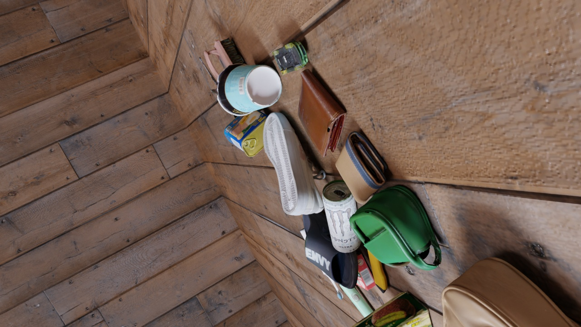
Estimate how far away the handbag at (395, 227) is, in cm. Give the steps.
Edges: (375, 193), (430, 270)
Real span parallel to the image plane ≈ 13.7 cm
Span in pixels = √((430 − 375)² + (270 − 193)²) = 95 px
Focal length ≈ 420 px
Depth = focal length × real span / span in pixels = 420 × 13.7 / 95 = 60.6 cm
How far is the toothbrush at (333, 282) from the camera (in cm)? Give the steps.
Edges: (300, 229), (342, 299)
Real span parallel to the image plane ≈ 22.5 cm
Span in pixels = √((342 − 300)² + (299 − 229)²) = 82 px
Depth = focal length × real span / span in pixels = 420 × 22.5 / 82 = 115.2 cm
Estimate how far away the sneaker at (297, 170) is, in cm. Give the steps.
Edges: (273, 112), (305, 215)
Real span parallel to the image plane ≈ 21.9 cm
Span in pixels = √((305 − 273)² + (215 − 112)²) = 108 px
Depth = focal length × real span / span in pixels = 420 × 21.9 / 108 = 85.2 cm
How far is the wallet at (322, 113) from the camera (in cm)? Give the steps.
Edges: (305, 69), (323, 156)
Real span parallel to the image plane ≈ 14.7 cm
Span in pixels = √((323 − 305)² + (156 − 69)²) = 89 px
Depth = focal length × real span / span in pixels = 420 × 14.7 / 89 = 69.4 cm
